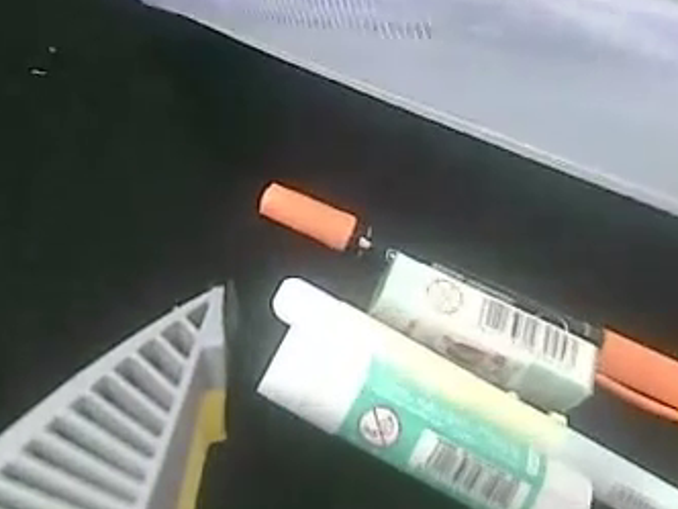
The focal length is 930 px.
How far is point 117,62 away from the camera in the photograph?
0.945 feet

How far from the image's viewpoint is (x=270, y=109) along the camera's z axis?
29.4 centimetres

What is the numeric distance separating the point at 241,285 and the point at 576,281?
0.105 meters

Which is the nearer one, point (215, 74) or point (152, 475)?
point (152, 475)

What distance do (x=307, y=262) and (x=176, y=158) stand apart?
0.053 metres

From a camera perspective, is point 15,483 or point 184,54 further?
point 184,54

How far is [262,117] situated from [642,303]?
13.2 centimetres

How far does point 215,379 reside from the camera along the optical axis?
0.399 feet

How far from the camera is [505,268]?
0.284m

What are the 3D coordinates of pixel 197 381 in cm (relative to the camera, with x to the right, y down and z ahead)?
(-1.7, 1.5, 11.6)

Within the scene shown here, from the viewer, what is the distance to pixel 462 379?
0.714 feet

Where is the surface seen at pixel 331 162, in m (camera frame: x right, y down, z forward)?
(-0.002, -0.029, 0.289)

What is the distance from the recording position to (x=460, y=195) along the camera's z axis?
29.5cm

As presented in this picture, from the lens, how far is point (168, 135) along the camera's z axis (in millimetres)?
278

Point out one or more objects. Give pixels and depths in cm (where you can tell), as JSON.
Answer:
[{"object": "long mesh zip pouch", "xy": [529, 78]}, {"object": "orange-ended marker", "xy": [499, 311], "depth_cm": 23.2}, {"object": "white glue stick", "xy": [417, 426], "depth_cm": 20.9}]

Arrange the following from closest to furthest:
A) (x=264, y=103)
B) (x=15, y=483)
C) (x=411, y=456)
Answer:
(x=15, y=483) < (x=411, y=456) < (x=264, y=103)

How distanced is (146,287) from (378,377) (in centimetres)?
7.4

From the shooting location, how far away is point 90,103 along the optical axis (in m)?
0.277
